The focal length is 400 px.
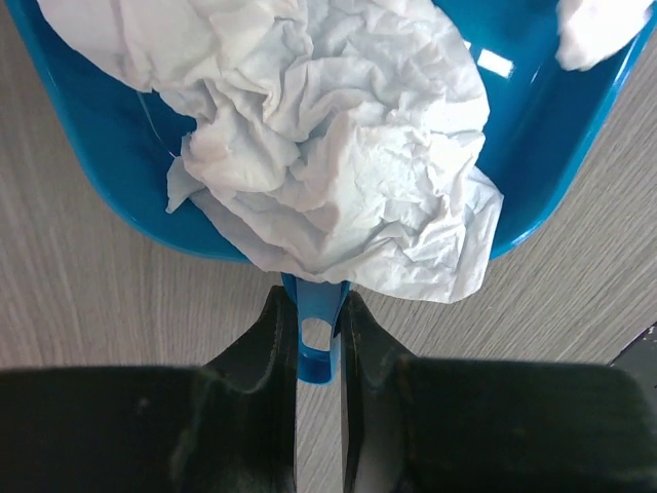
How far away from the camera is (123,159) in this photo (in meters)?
0.107

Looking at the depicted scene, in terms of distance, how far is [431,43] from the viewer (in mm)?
79

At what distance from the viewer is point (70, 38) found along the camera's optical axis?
7.3cm

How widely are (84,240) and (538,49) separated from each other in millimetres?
158

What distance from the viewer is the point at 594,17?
0.241ft

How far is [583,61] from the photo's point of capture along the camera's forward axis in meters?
0.079

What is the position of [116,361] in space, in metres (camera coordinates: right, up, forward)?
(-0.103, -0.054, 0.193)

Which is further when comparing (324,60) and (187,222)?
(187,222)

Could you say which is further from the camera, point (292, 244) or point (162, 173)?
point (162, 173)

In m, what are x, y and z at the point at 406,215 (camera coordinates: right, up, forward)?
(0.017, 0.007, 0.090)

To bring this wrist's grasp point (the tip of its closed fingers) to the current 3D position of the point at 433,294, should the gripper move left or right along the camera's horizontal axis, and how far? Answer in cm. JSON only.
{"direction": "right", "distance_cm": 2.9}

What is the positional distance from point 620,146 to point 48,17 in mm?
159

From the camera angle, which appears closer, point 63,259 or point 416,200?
point 416,200

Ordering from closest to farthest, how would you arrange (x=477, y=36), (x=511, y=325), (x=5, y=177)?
(x=477, y=36) → (x=5, y=177) → (x=511, y=325)

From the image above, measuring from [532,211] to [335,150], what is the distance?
5.2 centimetres

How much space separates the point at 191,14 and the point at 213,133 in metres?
0.022

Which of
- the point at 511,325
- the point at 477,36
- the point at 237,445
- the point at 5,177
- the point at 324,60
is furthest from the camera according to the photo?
the point at 511,325

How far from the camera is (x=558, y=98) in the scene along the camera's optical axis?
94mm

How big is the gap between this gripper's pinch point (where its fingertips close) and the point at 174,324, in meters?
0.073

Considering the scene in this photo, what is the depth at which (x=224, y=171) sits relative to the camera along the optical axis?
0.089 metres

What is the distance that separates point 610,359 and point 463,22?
192mm

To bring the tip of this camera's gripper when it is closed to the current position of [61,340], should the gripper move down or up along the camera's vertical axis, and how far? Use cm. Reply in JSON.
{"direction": "down", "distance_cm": 2.4}

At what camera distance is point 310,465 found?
0.269 meters

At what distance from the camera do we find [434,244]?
0.094 metres

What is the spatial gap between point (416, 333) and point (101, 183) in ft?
0.467

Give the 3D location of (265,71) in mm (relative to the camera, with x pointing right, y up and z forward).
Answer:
(-13, 35, 79)

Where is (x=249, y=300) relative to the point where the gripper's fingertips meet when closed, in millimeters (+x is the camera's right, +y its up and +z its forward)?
(-30, -4, 21)
